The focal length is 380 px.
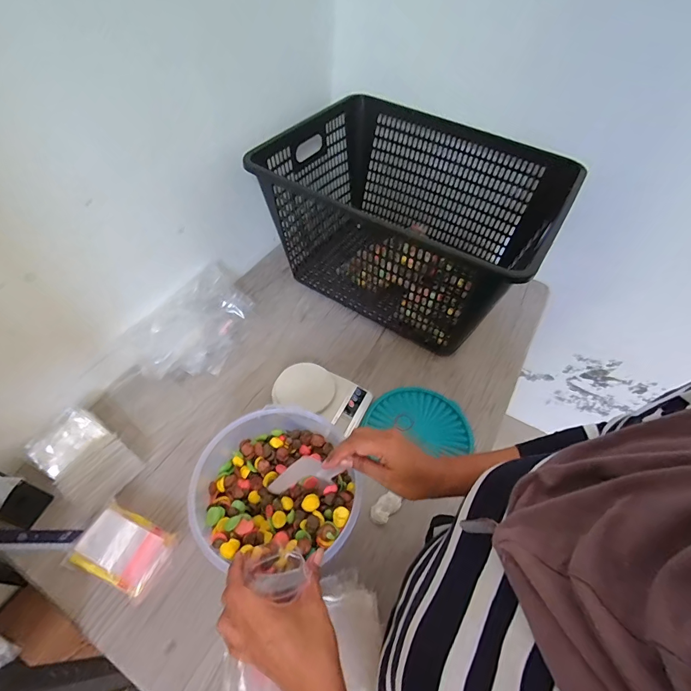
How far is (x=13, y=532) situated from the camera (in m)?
0.584

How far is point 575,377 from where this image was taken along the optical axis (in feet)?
3.880

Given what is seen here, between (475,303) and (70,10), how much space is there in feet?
3.541

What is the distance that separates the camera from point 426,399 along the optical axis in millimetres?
756

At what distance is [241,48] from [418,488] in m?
1.060

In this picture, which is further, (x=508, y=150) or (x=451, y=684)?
(x=508, y=150)

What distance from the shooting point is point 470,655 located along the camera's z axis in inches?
8.82

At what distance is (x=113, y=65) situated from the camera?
93.1cm

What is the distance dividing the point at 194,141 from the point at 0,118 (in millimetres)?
434

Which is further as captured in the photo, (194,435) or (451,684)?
(194,435)

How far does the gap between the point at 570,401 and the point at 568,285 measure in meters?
0.446

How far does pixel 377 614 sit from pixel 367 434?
0.918ft

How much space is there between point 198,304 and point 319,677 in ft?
2.112

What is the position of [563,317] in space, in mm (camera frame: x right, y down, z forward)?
(640, -81, 1104)

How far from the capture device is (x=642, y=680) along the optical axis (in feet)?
0.515

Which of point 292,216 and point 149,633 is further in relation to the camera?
point 292,216

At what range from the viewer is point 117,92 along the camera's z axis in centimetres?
97.3

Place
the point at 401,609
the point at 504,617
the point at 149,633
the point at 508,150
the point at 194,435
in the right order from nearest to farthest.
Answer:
the point at 504,617
the point at 401,609
the point at 149,633
the point at 194,435
the point at 508,150

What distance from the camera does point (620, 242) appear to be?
0.894 m

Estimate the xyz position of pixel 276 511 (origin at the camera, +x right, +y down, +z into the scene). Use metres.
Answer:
(-0.090, 0.216, 0.489)

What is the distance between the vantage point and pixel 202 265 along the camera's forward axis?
1.251 m

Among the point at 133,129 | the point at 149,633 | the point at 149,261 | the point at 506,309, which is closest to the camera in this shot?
the point at 149,633

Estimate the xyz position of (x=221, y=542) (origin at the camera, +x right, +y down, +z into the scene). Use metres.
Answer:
(-0.150, 0.238, 0.454)
